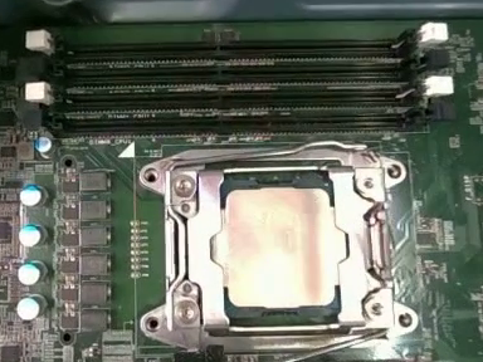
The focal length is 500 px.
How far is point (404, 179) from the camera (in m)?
0.193
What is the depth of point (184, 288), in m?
0.183
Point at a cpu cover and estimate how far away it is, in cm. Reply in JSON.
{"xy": [186, 250], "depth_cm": 18.5}
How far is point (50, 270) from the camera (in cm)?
18.9
